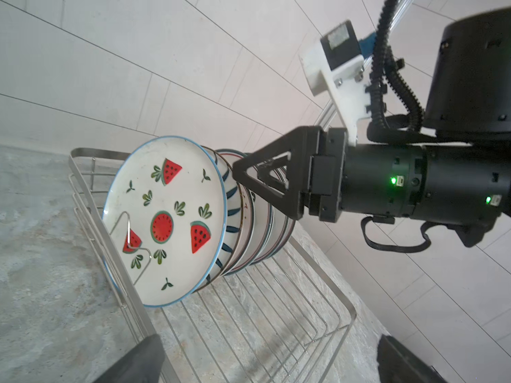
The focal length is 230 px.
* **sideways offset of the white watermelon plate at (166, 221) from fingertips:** left by 13.3 cm
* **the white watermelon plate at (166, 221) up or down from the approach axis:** down
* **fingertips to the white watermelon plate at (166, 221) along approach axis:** 20.9 cm
